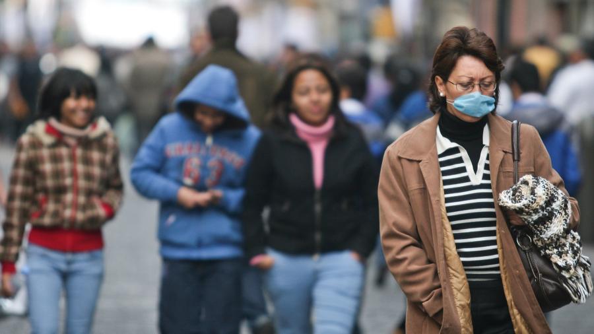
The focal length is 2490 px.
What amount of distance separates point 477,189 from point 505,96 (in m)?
14.1

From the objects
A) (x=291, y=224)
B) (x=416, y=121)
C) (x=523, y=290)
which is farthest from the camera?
(x=416, y=121)

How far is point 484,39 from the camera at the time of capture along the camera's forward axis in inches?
364

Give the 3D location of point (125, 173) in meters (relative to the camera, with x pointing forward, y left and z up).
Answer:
(41.41, 2.85, -0.12)

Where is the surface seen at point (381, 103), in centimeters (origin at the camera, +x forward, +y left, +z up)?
(2895, -98, 73)

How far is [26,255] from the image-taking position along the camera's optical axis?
508 inches

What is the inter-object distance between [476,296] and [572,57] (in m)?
19.7

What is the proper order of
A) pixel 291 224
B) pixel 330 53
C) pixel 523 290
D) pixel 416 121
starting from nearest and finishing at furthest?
pixel 523 290, pixel 291 224, pixel 416 121, pixel 330 53

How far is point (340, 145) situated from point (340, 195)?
0.34 m

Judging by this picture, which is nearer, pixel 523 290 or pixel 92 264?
pixel 523 290

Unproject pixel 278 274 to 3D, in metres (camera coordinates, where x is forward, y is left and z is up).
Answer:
(12.86, 0.10, -0.55)

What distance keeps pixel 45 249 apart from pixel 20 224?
0.68 feet

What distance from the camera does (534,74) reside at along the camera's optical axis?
1600cm

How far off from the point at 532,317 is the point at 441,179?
2.08ft

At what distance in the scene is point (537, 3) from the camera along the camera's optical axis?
48156 millimetres

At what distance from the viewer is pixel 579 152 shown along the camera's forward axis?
2717 centimetres

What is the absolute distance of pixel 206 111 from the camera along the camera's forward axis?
43.9 feet

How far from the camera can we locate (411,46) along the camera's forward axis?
67.9 m

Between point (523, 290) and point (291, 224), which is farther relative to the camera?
point (291, 224)

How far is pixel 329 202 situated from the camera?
506 inches

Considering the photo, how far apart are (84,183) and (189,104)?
815mm

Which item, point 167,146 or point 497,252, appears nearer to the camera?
point 497,252

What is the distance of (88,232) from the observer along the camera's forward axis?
13055mm
